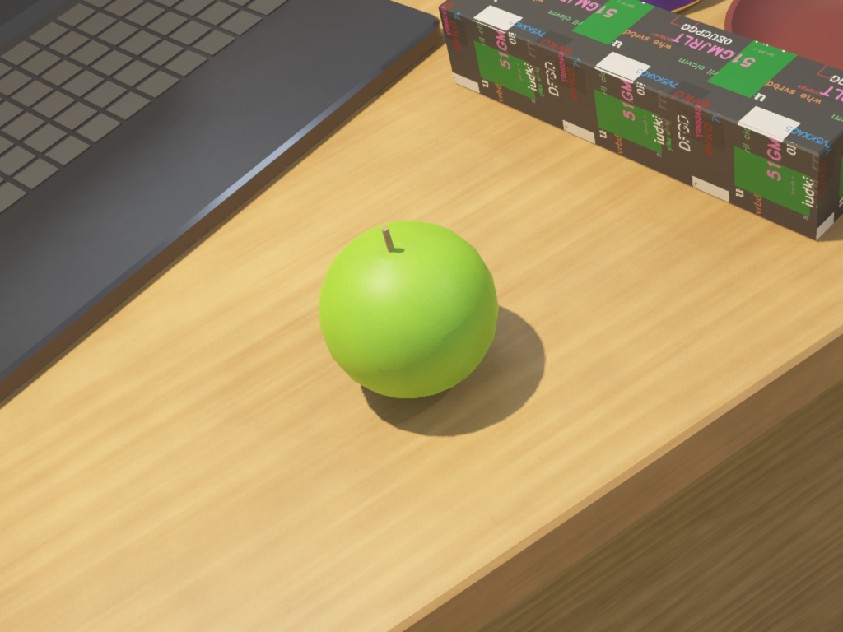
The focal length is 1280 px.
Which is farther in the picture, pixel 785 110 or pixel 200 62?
pixel 200 62

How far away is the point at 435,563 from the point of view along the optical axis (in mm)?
423

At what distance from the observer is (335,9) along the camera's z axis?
0.645m

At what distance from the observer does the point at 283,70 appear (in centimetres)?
61.7

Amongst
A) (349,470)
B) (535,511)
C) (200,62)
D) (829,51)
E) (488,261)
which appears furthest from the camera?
(200,62)

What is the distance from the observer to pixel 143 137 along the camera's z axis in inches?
23.67

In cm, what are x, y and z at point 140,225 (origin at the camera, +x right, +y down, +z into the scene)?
(-12.2, -3.9, 55.6)

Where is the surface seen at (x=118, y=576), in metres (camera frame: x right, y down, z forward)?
(-0.105, 0.090, 0.444)

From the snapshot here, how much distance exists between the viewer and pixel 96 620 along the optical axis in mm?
434

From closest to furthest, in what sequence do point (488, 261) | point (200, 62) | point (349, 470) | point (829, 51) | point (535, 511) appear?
point (535, 511), point (349, 470), point (488, 261), point (829, 51), point (200, 62)

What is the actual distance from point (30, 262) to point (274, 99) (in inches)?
5.35

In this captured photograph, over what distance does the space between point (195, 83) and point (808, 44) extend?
0.286 metres

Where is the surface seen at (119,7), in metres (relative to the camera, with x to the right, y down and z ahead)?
(-0.162, -0.165, 0.687)

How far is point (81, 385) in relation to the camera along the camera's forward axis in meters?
0.513

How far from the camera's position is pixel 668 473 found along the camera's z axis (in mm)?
446

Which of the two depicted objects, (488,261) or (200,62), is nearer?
(488,261)

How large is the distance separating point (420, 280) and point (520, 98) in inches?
6.57

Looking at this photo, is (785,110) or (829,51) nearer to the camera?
(785,110)

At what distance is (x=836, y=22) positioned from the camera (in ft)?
1.875

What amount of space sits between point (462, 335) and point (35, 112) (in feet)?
0.993

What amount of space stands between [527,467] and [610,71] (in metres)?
0.171

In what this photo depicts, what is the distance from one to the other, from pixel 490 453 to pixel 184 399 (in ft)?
0.413

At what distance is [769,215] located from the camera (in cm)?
49.8
